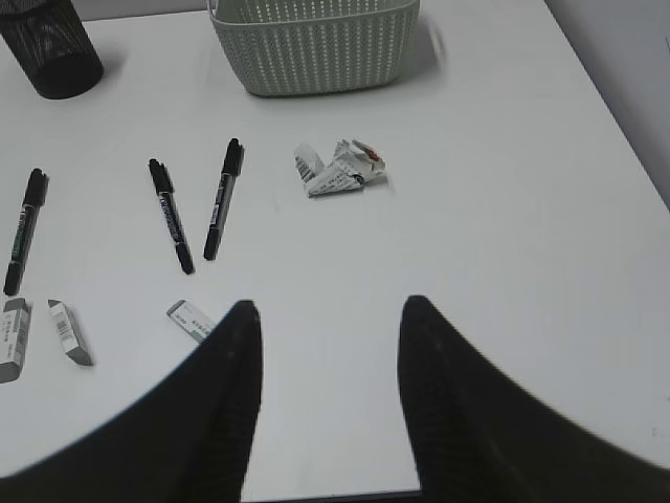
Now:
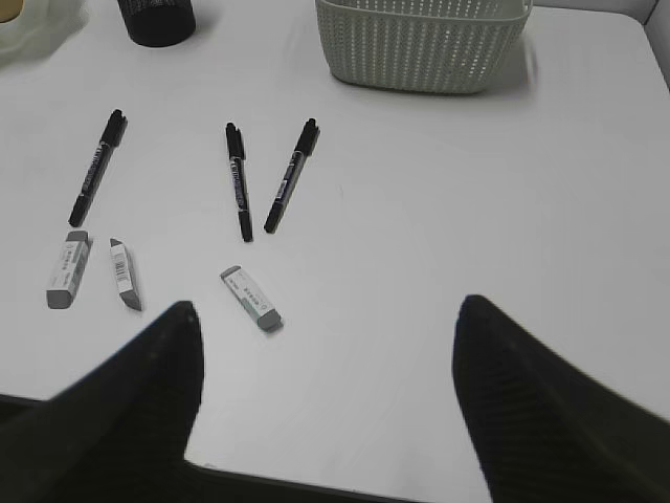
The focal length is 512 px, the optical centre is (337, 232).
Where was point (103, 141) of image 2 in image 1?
[26, 204]
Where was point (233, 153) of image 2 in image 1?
[161, 188]
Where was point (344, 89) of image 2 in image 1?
[262, 103]
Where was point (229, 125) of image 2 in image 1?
[152, 161]
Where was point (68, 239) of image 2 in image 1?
[6, 309]
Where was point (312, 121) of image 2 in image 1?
[235, 140]
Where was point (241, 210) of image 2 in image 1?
[177, 243]
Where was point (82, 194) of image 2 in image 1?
[13, 261]
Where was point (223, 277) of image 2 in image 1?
[169, 314]
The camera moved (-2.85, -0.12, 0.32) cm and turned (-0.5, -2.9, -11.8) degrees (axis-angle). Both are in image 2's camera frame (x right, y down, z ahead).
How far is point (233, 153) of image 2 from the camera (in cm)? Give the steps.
Match in image 1: (161, 188)
Lens distortion: small
With the camera's turn undone = (161, 188) rotated by (0.5, 2.9, 11.8) degrees = (202, 152)
Shift in x = 202 - 233 = -31 px
Pixels from centre = 202 - 337 = -135 px
Depth = (focal length * move right - pixels from centre * move ahead) / shift = (512 * (-2.85) - (-135) * 0.32) / (-31) = (-1459.2 - (-43.2)) / (-31) = -1416 / (-31) = 45.7 cm
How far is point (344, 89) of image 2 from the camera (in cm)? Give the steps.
Match in image 1: (262, 103)
Lens distortion: small
With the camera's turn undone = (262, 103) rotated by (0.5, 2.9, 11.8) degrees = (316, 89)
Shift in x = 316 - 344 = -28 px
Pixels from centre = 316 - 337 = -21 px
Depth = (focal length * move right - pixels from centre * move ahead) / shift = (512 * (-2.85) - (-21) * 0.32) / (-28) = (-1459.2 - (-6.72)) / (-28) = -1452.48 / (-28) = 51.9 cm
